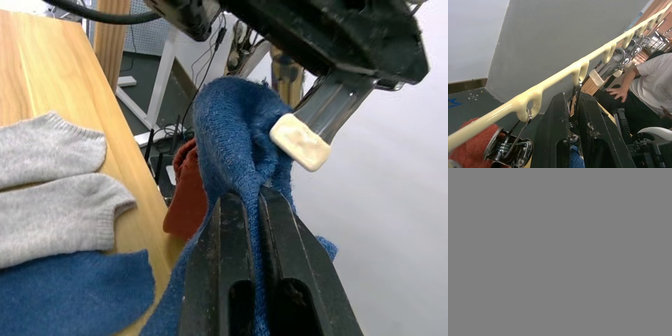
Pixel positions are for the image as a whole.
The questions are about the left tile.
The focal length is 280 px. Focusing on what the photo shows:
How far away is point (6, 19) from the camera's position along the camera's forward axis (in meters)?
0.414

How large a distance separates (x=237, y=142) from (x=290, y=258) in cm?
4.9

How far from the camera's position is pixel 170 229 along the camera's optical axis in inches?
9.90

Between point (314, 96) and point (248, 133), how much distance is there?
31 millimetres

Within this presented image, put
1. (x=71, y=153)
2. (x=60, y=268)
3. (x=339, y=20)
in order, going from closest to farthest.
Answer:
(x=339, y=20)
(x=60, y=268)
(x=71, y=153)

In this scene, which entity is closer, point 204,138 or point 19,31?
point 204,138

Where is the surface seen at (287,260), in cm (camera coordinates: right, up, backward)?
(1.4, -2.2, -6.3)

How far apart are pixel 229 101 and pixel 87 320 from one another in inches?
7.14

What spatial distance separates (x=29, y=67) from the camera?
0.357 metres

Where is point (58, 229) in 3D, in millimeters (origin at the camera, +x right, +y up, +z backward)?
(-134, -51, -217)

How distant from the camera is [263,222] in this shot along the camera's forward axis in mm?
77

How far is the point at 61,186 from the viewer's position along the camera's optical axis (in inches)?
9.74

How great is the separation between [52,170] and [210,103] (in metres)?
0.216

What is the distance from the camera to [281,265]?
0.062 m

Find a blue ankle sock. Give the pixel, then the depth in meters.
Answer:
(235, 133), 0.104 meters

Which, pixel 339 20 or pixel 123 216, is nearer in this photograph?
pixel 339 20

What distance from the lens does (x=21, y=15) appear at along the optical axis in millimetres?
444

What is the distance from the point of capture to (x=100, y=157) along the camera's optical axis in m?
0.294
